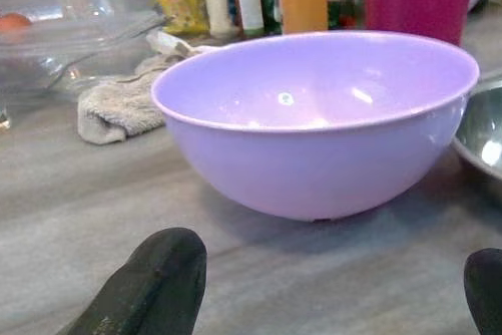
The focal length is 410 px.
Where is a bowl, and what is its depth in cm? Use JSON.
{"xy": [283, 107], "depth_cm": 23.6}
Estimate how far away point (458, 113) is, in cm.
14.8
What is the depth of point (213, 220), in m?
0.192
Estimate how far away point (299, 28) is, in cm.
41.5
